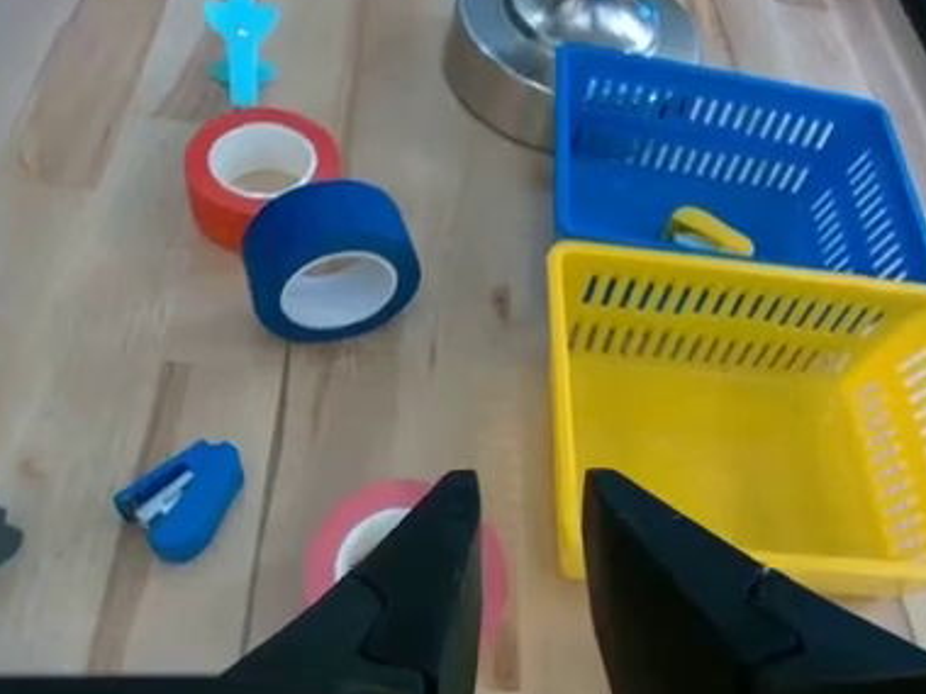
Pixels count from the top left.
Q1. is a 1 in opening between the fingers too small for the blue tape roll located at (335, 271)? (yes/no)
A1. Yes.

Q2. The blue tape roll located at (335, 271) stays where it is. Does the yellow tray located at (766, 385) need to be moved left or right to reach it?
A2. Left.

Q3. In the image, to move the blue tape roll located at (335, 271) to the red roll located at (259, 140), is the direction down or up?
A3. Up.

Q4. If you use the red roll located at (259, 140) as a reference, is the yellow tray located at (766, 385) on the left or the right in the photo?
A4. Right.

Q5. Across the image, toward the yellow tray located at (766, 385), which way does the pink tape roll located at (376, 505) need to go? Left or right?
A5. Right.

